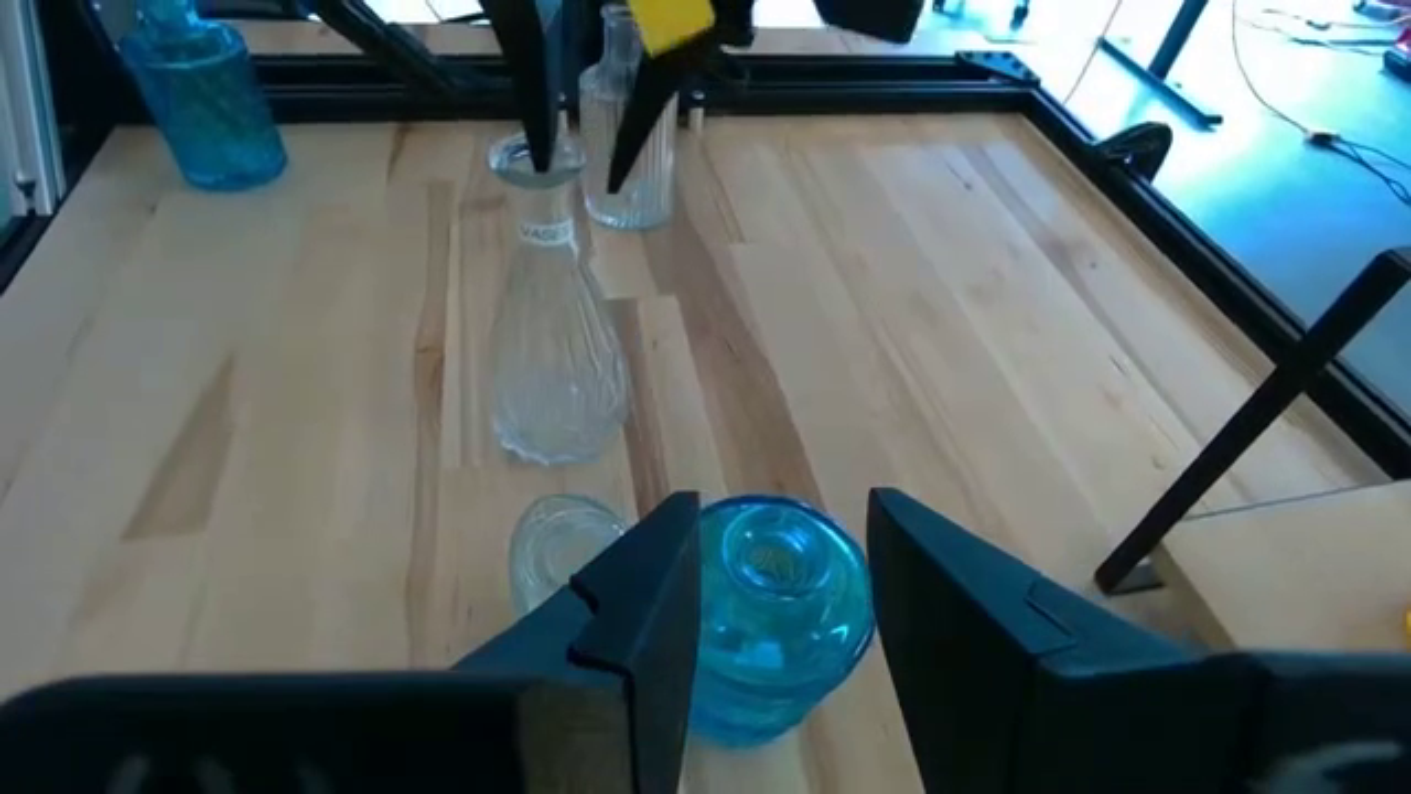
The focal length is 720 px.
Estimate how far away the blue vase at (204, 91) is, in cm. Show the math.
Physical size ≈ 6.2 cm
Opposite edges: (155, 117), (251, 68)
Apparent size = √((251 - 155)² + (117 - 68)²) = 108 px
Distance from the camera = focal length · physical size / apparent size = 720 · 6.2 / 108 = 41.3 cm
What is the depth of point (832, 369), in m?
0.406
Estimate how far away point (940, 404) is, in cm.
39.5
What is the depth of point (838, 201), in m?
0.524
